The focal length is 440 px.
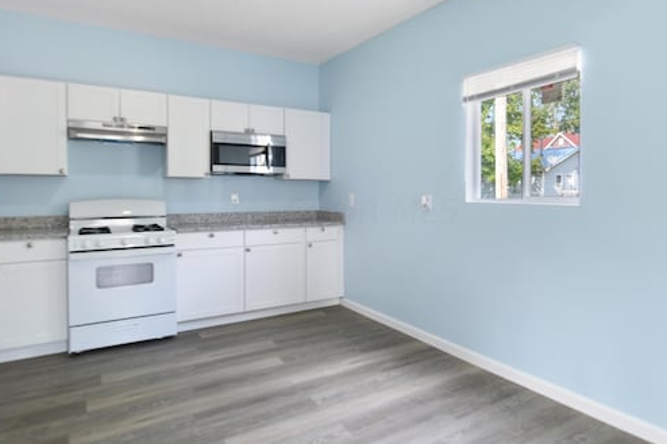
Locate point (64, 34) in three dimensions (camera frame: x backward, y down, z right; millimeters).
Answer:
(-3960, -1626, -2310)

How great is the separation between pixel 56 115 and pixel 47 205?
797mm

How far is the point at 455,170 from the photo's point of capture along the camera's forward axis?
127 inches

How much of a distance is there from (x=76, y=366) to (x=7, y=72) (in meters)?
2.46

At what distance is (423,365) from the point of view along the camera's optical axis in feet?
10.3

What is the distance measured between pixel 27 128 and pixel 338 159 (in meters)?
2.70

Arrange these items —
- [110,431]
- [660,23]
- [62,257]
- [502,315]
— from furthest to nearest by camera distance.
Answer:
[62,257] > [502,315] > [110,431] > [660,23]

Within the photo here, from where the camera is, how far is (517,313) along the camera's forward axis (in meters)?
2.78

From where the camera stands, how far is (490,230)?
2947 mm

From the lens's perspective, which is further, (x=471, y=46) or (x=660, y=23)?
(x=471, y=46)

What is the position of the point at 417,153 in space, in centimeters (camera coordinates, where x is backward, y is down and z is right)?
(-361, -58, 72)

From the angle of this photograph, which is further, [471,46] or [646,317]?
[471,46]

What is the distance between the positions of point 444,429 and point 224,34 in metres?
3.80

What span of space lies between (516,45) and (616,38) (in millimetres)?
653

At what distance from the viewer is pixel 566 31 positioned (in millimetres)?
2404

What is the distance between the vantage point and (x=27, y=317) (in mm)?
3412

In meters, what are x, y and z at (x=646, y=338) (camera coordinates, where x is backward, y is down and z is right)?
(-2.09, 0.59, 1.58)

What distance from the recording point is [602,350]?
7.51ft

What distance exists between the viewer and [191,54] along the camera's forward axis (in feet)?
14.6

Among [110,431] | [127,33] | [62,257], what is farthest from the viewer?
[127,33]

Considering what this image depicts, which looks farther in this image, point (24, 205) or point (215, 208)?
point (215, 208)

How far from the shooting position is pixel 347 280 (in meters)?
4.70

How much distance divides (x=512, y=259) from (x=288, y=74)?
3.37 meters
